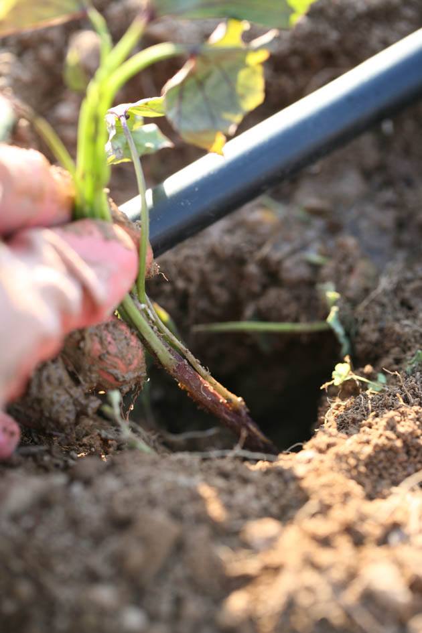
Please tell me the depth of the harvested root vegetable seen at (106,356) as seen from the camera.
33.0 centimetres
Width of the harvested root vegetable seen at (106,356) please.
3.0 centimetres
